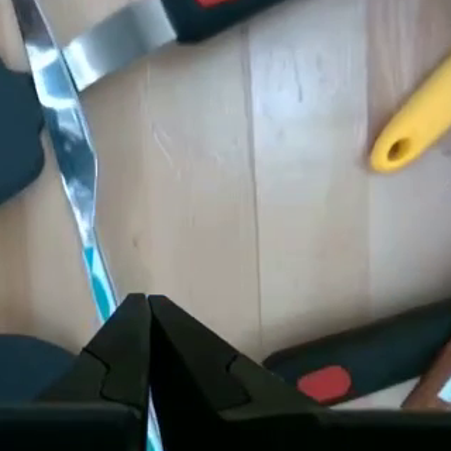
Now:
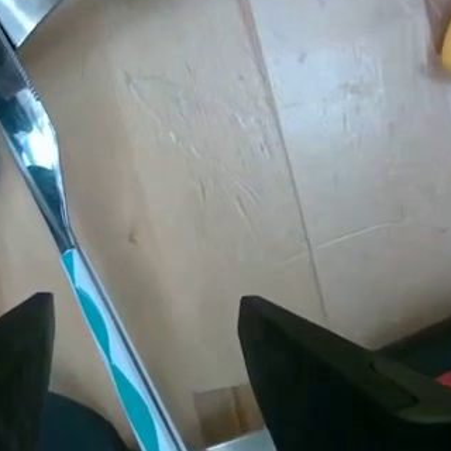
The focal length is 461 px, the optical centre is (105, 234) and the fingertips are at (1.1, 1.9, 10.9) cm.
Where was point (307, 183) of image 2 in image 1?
[266, 225]
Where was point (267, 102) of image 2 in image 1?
[249, 162]
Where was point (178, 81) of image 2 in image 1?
[190, 136]
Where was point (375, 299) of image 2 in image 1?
[295, 311]
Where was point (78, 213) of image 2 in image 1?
[100, 220]
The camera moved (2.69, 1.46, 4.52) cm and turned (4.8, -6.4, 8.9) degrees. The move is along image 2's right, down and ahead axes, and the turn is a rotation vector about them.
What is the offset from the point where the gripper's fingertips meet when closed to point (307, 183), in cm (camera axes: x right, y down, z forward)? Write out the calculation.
Match in image 1: (266, 225)
Lens distortion: small
Corrected for the turn = (266, 225) rotated by (-4.8, 6.4, -8.9) degrees = (326, 234)
Shift in y = 234 - 183 = 51 px
Pixels from centre = 234 - 234 = 0 px
Depth = (focal length · move down - pixels from centre · move ahead) / shift = (461 · 1.46 - 0 · 4.52) / 51 = (673.06 - 0) / 51 = 673.06 / 51 = 13.2 cm
Right of the camera = (x - centre x) · depth / focal length = (307 - 105) · 13.2 / 461 = 5.8 cm
Down from the camera = (y - centre y) · depth / focal length = (183 - 234) · 13.2 / 461 = -1.5 cm
From the fingertips = (right, down, depth) - fingertips = (5.8, -1.5, 13.2) - (1.1, 1.9, 10.9) = (4.7, -3.4, 2.3) cm
Would the fingertips close on that exact spot? no
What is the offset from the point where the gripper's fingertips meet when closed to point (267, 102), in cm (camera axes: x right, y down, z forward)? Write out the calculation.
Match in image 1: (249, 162)
Lens distortion: small
Corrected for the turn = (249, 162) rotated by (-4.8, 6.4, -8.9) degrees = (295, 173)
Shift in y = 173 - 102 = 71 px
Pixels from centre = 173 - 234 = -61 px
Depth = (focal length · move down - pixels from centre · move ahead) / shift = (461 · 1.46 - (-61) · 4.52) / 71 = (673.06 - (-275.72)) / 71 = 948.78 / 71 = 13.4 cm
Right of the camera = (x - centre x) · depth / focal length = (267 - 105) · 13.4 / 461 = 4.7 cm
Down from the camera = (y - centre y) · depth / focal length = (102 - 234) · 13.4 / 461 = -3.8 cm
From the fingertips = (right, down, depth) - fingertips = (4.7, -3.8, 13.4) - (1.1, 1.9, 10.9) = (3.6, -5.7, 2.5) cm
Would the fingertips close on that exact spot? no
